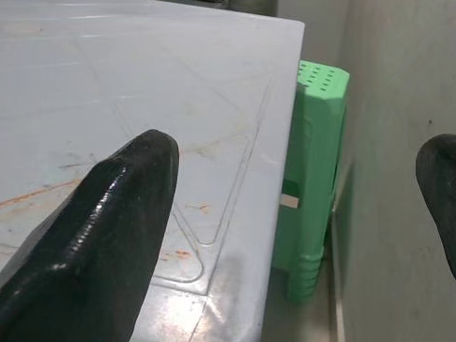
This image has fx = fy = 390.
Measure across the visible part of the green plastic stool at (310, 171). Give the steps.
Actual size ~ 65.5 cm
Endpoints: (292, 302), (326, 65)
Apparent size = sqrt((326 - 292)**2 + (302 - 65)**2) = 239 px
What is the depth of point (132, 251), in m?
0.071
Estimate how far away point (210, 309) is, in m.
0.176
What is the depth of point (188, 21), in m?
0.737
